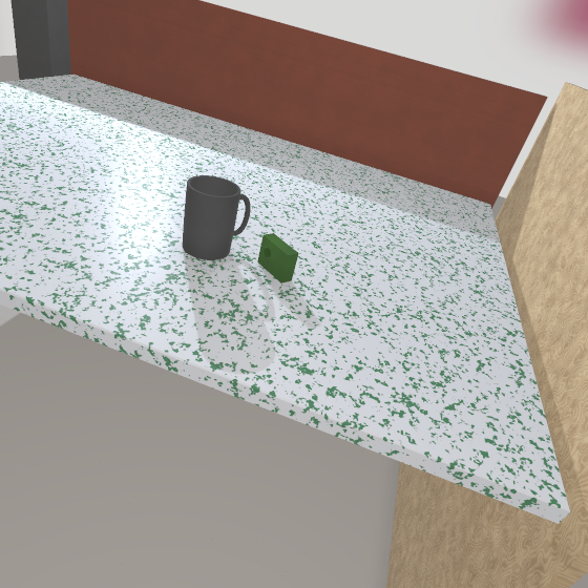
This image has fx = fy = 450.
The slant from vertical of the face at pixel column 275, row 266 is 0 deg.
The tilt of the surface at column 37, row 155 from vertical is 90 deg.
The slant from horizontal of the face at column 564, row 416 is 90 deg.
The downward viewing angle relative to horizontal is 33 deg.
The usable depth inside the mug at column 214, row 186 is 4.6in.
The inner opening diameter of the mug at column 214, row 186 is 3.2in.
